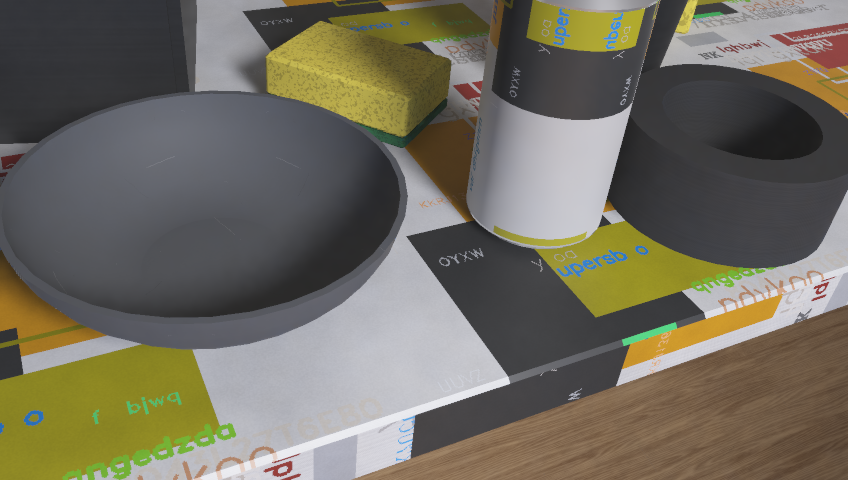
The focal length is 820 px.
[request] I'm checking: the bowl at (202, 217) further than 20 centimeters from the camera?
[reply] Yep.
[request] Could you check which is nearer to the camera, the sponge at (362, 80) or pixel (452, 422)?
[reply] Pixel (452, 422).
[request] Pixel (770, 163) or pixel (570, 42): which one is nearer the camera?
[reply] Pixel (570, 42).
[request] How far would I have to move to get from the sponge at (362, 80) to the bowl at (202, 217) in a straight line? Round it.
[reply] 12 centimeters.
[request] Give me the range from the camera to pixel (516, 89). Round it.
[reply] 33 centimeters.
